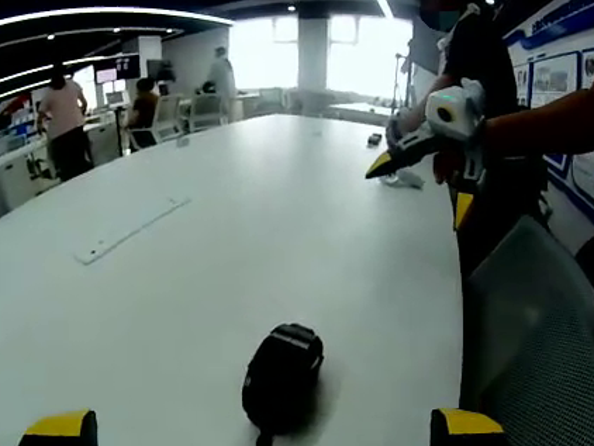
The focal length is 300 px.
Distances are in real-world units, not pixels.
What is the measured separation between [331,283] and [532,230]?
0.314m

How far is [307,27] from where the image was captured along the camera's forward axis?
445.3 centimetres

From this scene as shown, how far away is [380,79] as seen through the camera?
4.387m

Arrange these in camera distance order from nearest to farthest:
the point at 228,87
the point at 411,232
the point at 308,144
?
the point at 411,232
the point at 308,144
the point at 228,87

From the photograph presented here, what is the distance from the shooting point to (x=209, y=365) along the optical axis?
0.275 meters

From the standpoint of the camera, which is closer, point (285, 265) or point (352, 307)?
point (352, 307)

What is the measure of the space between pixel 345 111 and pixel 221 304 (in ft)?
10.978

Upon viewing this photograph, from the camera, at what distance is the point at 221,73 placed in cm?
427.4

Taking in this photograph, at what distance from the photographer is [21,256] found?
429 mm

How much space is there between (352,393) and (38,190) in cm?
327.9

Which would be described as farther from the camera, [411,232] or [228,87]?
[228,87]

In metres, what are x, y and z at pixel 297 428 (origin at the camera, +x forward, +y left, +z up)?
(0.220, -0.003, -0.181)

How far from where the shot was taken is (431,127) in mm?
380

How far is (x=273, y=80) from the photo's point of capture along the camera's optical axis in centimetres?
514.3

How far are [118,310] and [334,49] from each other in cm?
525.4

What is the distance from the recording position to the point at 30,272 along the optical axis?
386mm

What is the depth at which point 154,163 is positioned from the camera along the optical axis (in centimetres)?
95.1

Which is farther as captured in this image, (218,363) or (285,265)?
(285,265)

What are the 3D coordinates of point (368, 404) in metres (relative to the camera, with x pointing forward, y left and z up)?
(0.244, -0.072, -0.172)

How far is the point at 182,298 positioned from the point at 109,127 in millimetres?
3353

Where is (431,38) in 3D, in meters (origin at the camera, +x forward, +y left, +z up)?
(1.573, -0.899, 1.266)

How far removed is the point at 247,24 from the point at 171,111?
11.256 feet

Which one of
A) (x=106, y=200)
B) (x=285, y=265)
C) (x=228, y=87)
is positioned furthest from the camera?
(x=228, y=87)
